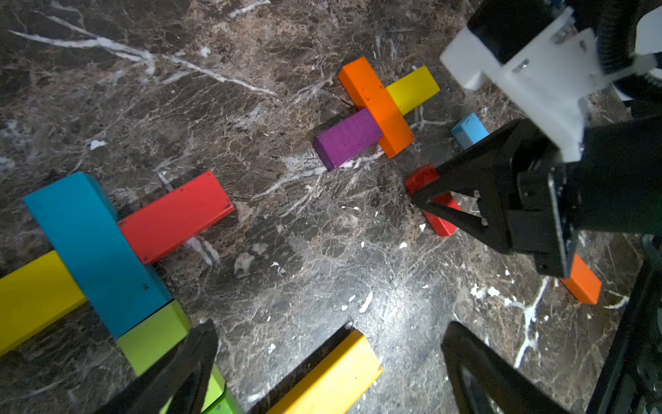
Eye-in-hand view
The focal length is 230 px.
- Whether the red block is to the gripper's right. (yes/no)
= no
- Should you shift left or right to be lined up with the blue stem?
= left
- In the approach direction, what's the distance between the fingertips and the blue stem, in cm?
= 4.4
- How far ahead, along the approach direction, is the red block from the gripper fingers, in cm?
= 6.6
